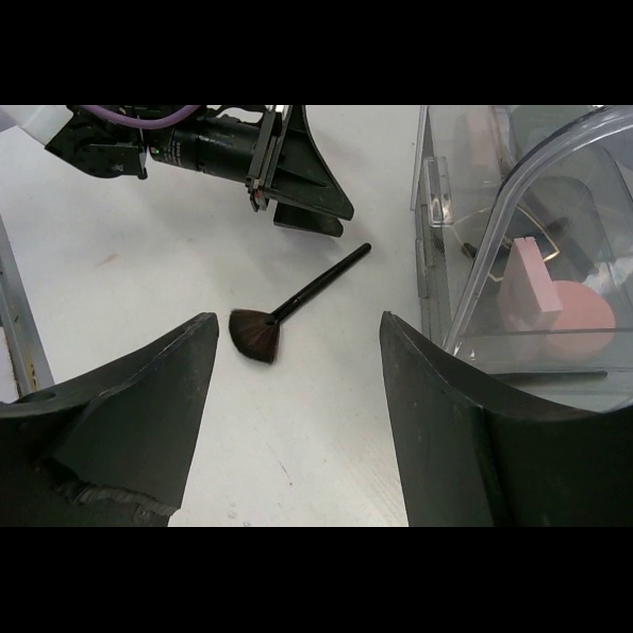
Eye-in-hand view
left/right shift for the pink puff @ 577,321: right: 19 centimeters
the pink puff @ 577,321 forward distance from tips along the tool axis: 8 centimeters
